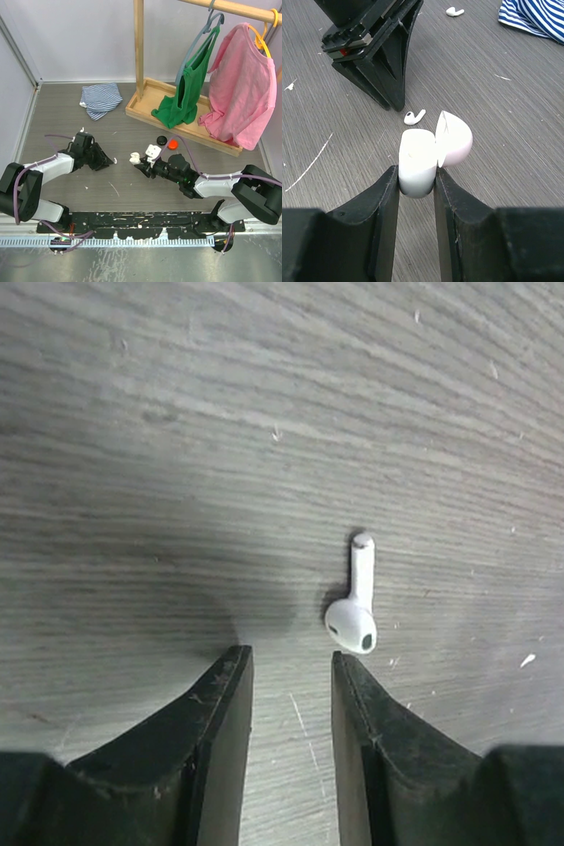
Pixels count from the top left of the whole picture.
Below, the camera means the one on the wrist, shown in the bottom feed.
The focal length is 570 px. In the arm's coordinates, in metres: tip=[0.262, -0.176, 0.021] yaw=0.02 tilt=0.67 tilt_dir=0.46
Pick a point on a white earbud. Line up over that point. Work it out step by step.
White earbud: pixel (354, 609)
Going straight down, the gripper lands at: (268, 641)
Offset right in the picture: about 0.025 m
Offset up in the picture: about 0.004 m
Picture right, in the arm's axes = (cos(yaw), sin(yaw)) = (cos(0.02), sin(0.02)) = (1.000, 0.020)
Picture up, in the arm's axes = (-sin(yaw), cos(yaw)) = (-0.020, 1.000)
Move = offset right * picture right + offset up * picture up = 0.025 * (1.000, 0.020) + 0.004 * (-0.020, 1.000) = (0.025, 0.005) m
Goal = tip + move = (0.262, -0.176) + (0.025, 0.005) = (0.287, -0.171) m
Length of the move = sqrt(0.025^2 + 0.005^2) = 0.025 m
Lined up to begin with (within 0.02 m)? 0.025 >= 0.02, so no
